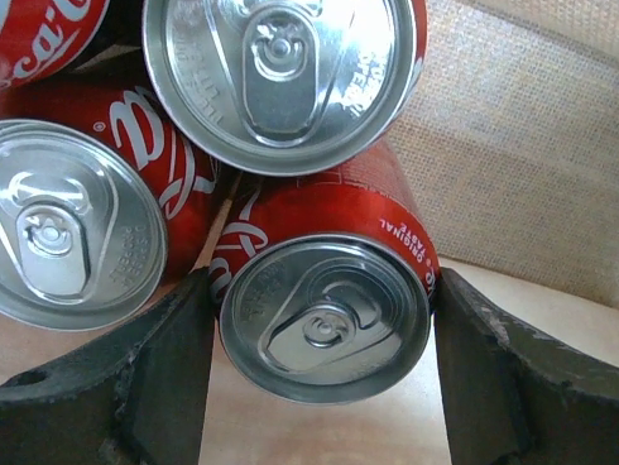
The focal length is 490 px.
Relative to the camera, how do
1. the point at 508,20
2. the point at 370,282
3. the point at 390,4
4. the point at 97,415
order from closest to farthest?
the point at 97,415, the point at 390,4, the point at 370,282, the point at 508,20

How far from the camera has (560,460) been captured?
6.2 cm

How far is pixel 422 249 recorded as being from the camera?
121 mm

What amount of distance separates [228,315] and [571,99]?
0.178 metres

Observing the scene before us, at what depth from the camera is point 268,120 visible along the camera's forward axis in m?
0.104

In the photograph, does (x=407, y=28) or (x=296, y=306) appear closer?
(x=407, y=28)

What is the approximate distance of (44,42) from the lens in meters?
0.083

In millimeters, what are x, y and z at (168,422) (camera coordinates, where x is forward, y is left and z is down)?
(101, 28, 38)

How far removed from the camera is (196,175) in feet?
0.406

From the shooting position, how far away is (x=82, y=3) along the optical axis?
0.283 ft

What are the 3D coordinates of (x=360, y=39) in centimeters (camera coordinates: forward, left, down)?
(9.6, -1.0, -3.9)

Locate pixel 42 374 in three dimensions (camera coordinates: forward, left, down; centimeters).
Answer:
(8.0, 4.2, 2.2)

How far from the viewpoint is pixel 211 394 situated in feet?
0.538

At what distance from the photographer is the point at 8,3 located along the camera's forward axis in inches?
2.80

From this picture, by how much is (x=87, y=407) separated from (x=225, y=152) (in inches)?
2.26

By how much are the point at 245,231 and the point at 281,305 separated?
0.064ft

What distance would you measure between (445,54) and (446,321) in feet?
0.411

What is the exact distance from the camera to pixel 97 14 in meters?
0.094

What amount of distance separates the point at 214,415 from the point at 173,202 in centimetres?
7.6

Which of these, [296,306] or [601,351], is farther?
[601,351]

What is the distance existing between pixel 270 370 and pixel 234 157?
0.057 m

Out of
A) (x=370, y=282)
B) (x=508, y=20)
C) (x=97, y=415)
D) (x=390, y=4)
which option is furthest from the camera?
(x=508, y=20)

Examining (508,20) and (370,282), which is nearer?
(370,282)
